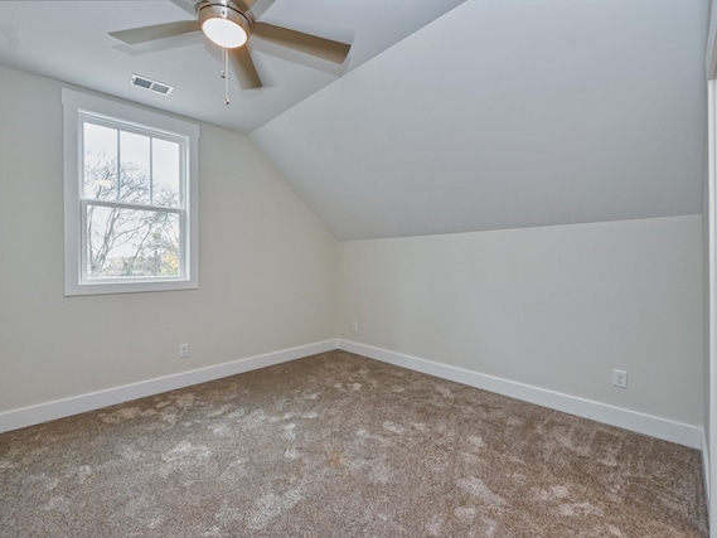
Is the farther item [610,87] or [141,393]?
[141,393]

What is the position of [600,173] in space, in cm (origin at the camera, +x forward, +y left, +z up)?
(237, -153, 61)

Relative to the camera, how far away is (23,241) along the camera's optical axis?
243 cm

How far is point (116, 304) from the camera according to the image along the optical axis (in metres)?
2.86

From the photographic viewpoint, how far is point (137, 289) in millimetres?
2961

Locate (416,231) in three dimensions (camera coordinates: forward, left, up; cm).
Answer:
(373, -58, 39)

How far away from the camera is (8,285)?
2.38 m

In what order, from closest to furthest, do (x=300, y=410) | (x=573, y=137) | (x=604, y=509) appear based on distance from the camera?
(x=604, y=509) → (x=573, y=137) → (x=300, y=410)

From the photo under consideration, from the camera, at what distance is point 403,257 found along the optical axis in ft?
12.9

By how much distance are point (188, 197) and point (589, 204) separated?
10.6 feet

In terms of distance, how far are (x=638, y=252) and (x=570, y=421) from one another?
1259 mm

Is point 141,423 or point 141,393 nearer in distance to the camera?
point 141,423

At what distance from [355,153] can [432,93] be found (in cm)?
94

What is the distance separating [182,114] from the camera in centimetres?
314

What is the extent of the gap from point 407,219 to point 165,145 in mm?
2344

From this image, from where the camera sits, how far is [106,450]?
216 cm

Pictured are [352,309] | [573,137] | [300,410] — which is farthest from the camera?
[352,309]

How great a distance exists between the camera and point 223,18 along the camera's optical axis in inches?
61.3

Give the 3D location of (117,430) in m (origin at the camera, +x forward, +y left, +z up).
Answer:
(2.42, 1.66, -1.11)

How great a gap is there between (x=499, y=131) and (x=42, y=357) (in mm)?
3563

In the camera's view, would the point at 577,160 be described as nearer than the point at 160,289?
Yes

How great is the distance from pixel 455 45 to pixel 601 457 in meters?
2.51

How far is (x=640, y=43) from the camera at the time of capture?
175 cm
